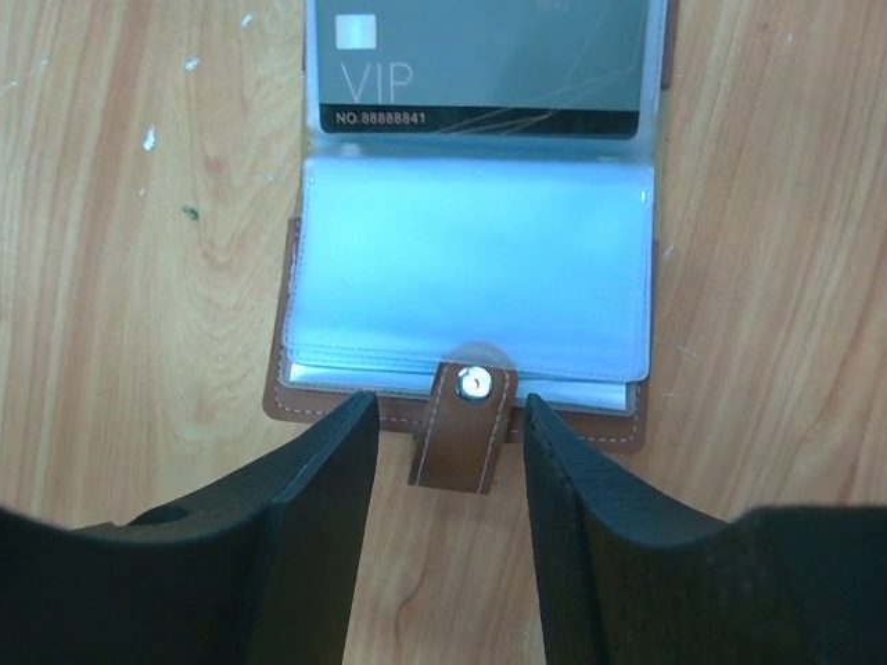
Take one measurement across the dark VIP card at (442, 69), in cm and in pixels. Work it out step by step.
Real size ~ 8.5 cm
Edges: (318, 69), (642, 69)
Size in the image = 642 - 318 = 324 px
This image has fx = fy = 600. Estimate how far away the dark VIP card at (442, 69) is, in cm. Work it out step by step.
Distance from the camera = focal length * real size / size in the image = 600 * 8.5 / 324 = 15.7 cm
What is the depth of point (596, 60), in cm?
15.1
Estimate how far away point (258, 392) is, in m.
0.19
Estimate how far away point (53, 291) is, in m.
0.19
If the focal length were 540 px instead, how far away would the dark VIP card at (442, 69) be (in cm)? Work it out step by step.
Distance from the camera = focal length * real size / size in the image = 540 * 8.5 / 324 = 14.2 cm
